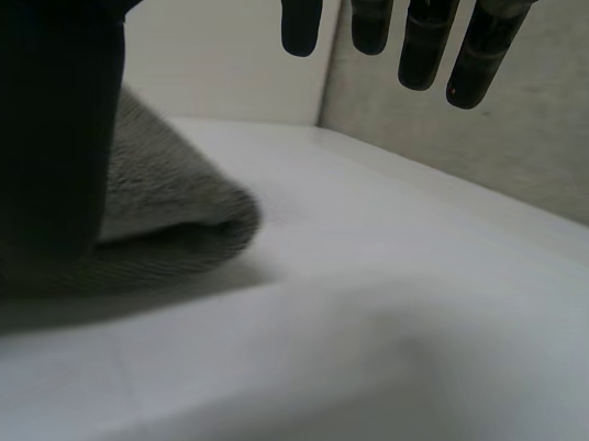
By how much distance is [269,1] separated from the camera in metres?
0.74

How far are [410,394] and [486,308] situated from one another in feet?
0.37

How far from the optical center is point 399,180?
574 mm

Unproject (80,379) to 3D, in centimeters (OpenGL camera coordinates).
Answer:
(-8.3, -6.2, -16.8)

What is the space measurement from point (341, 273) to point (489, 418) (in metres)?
0.12

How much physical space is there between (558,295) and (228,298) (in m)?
0.24

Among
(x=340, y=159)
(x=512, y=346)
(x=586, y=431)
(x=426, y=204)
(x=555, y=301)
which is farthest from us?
(x=340, y=159)

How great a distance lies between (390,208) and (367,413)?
0.941ft

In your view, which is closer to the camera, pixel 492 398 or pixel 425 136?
pixel 492 398

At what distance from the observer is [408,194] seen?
507 mm

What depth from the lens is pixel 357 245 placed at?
33.8 cm

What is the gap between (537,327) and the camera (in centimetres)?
26.7

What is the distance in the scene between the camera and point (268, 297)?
0.25 metres

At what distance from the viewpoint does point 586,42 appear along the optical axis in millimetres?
504

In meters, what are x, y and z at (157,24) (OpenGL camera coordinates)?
(-0.215, 0.308, -0.662)

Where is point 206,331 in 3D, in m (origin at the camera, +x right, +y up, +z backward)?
(-0.042, -0.053, -0.208)

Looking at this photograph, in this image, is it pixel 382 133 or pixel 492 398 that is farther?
pixel 382 133

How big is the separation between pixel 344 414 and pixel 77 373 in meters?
0.11

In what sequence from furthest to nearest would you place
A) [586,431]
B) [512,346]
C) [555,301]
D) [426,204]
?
[426,204], [555,301], [512,346], [586,431]

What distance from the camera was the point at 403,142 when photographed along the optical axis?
0.73 meters

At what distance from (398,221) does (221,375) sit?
0.887 feet

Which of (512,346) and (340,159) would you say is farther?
(340,159)

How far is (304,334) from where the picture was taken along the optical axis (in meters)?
0.22
